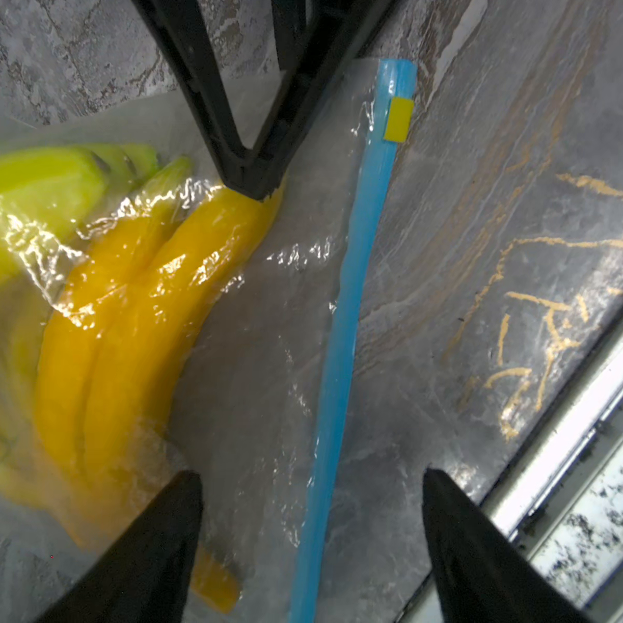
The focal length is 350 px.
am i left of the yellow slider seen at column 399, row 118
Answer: Yes.
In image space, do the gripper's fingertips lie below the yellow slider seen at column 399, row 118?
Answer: Yes.
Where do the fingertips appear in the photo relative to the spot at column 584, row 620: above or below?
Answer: Above.
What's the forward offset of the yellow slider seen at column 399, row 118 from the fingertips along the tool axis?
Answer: 93 mm.
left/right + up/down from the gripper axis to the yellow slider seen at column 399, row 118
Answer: 35 mm to the right; 84 mm up.
